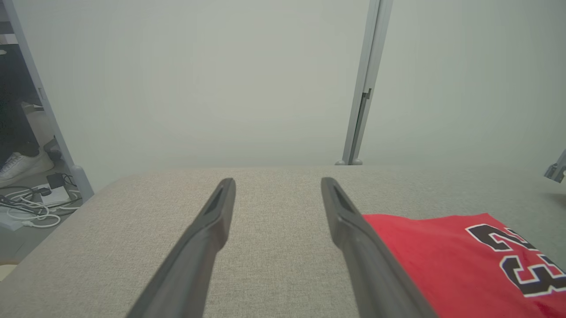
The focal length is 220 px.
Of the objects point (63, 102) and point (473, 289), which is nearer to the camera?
point (473, 289)

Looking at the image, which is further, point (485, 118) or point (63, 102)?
point (485, 118)

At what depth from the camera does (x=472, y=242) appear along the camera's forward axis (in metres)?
0.244

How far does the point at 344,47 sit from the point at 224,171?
0.526 m

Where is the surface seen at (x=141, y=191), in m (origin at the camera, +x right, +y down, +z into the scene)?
(-0.276, 0.045, 0.407)

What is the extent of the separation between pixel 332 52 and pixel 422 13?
29.7cm

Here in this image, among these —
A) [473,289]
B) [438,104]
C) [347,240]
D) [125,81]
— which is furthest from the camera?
[438,104]

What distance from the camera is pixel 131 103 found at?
2.200 feet

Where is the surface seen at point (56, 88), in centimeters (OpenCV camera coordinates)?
(-70.7, -24.5, 62.4)

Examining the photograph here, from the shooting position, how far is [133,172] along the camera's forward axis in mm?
775

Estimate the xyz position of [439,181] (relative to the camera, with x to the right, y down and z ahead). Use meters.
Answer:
(0.332, 0.031, 0.456)

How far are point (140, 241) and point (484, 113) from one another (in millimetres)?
1123

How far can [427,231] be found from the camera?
0.258 meters

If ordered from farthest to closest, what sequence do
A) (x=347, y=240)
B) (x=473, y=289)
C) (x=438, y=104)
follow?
(x=438, y=104) > (x=473, y=289) > (x=347, y=240)

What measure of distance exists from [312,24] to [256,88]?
0.804ft

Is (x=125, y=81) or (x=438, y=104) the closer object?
(x=125, y=81)

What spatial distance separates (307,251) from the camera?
276 mm

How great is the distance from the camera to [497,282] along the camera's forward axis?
0.210 meters

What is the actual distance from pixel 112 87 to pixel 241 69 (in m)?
0.402

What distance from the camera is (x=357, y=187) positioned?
1.354ft

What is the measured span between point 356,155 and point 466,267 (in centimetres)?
65.2

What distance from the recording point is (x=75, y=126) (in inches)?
26.89

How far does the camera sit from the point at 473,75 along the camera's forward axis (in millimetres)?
724
